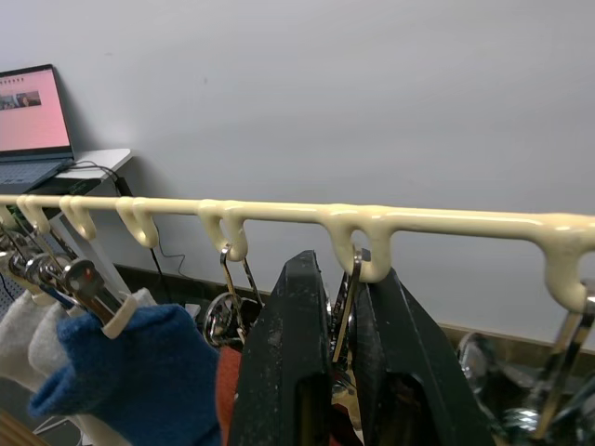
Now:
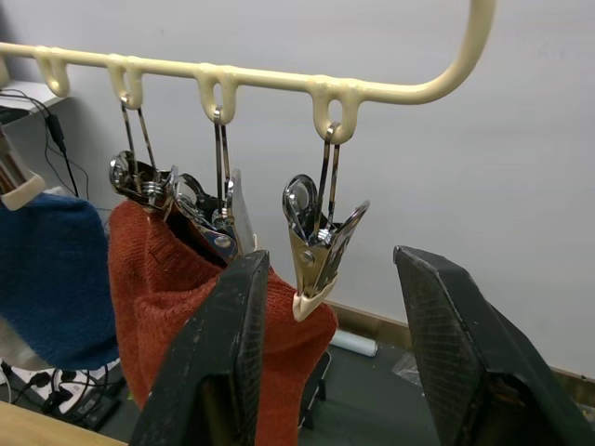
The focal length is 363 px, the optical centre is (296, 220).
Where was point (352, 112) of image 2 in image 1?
moved
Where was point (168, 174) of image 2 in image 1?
moved
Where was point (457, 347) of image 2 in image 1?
on the gripper
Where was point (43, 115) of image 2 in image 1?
[112, 180]
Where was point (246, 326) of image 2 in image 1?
on the gripper
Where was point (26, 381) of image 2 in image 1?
hidden
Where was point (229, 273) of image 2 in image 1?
on the gripper
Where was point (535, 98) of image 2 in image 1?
out of view
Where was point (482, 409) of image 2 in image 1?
on the gripper
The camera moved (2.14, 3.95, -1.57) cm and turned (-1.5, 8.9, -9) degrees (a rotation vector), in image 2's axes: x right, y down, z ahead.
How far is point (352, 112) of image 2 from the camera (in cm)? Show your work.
Same point in image 1: it moved, so can't triangulate
Depth by eye ≈ 13.7 cm
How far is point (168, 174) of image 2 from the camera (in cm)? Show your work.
Same point in image 1: it moved, so can't triangulate
Depth by eye ≈ 14.1 cm
